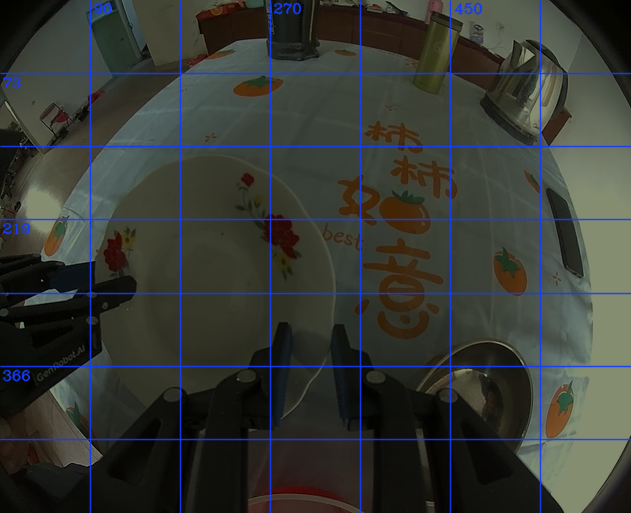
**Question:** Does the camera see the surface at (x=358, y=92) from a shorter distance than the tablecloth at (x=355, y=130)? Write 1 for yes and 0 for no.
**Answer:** 0

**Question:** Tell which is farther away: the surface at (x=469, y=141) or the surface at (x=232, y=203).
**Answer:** The surface at (x=469, y=141)

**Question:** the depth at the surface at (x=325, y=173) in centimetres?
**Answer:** About 24.9cm

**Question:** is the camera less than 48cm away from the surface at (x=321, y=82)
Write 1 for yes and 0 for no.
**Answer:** 1

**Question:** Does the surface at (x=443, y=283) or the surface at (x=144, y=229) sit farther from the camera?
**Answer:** The surface at (x=443, y=283)

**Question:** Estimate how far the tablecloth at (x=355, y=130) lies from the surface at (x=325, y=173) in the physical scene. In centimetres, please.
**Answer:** About 9.3cm

